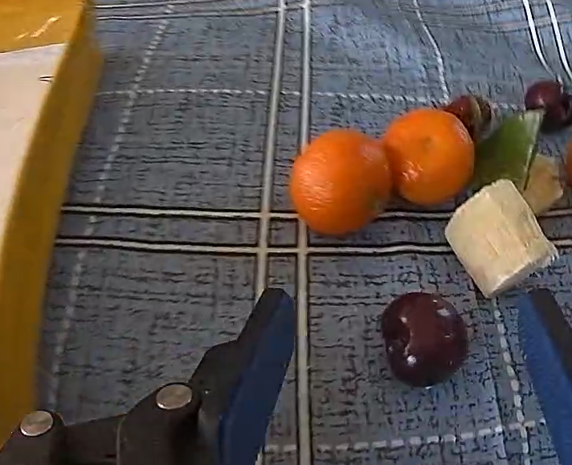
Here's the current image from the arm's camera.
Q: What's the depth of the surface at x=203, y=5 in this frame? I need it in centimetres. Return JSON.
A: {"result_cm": 27.5}
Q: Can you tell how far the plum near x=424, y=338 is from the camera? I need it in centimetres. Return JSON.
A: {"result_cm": 13.9}
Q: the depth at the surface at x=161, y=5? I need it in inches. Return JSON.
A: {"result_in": 10.9}
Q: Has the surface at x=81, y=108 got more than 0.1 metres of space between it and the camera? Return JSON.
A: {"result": true}
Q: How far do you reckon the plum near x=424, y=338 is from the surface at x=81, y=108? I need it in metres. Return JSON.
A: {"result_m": 0.175}
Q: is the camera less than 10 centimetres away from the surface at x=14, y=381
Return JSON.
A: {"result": false}
